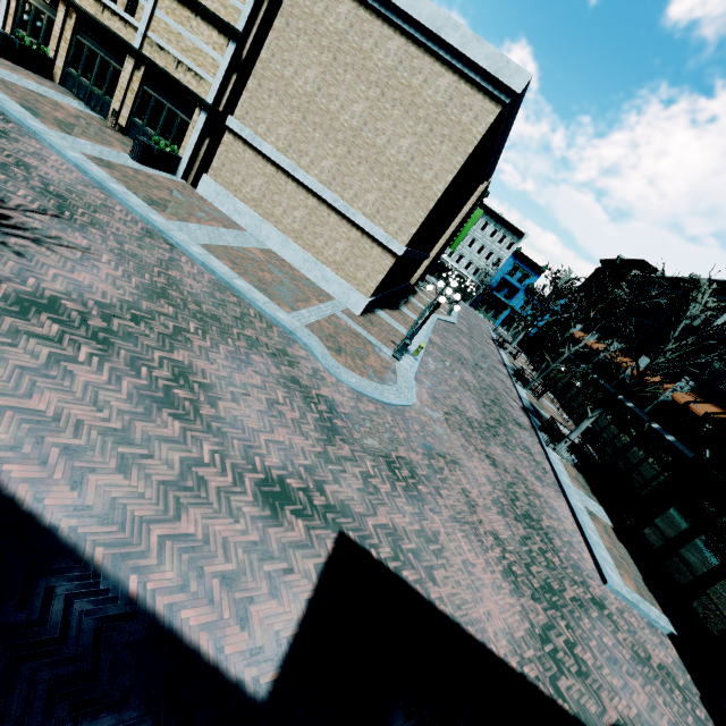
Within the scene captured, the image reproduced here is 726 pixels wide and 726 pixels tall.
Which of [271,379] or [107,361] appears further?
[271,379]

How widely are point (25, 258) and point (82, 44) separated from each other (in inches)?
670

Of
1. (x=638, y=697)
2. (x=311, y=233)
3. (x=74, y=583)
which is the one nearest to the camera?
(x=74, y=583)

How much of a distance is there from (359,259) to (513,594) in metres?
12.8

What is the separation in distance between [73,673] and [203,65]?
19.6 metres

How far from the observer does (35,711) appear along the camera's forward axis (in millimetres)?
2785

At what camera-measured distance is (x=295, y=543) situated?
5.29 metres

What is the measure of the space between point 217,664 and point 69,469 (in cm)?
274

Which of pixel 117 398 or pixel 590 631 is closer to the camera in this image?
pixel 117 398

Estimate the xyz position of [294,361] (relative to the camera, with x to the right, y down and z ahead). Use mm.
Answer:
(-1821, -45, 9633)

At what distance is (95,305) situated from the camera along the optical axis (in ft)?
22.2

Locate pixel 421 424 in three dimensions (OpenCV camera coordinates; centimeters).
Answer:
(181, 192, 1127)

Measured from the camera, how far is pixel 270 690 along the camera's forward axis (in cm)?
375

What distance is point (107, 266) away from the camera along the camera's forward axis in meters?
7.98

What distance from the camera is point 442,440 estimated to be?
1128 cm

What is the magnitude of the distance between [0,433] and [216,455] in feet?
8.15

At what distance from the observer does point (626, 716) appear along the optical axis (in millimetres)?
6535

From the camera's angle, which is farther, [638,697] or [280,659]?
[638,697]

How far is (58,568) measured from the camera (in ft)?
11.5

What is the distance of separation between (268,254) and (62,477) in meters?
12.7

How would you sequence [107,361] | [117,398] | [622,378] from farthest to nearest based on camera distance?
1. [622,378]
2. [107,361]
3. [117,398]

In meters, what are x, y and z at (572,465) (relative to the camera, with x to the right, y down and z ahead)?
(10.03, 4.92, 17.39)

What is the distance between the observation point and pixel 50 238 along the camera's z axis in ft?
24.8
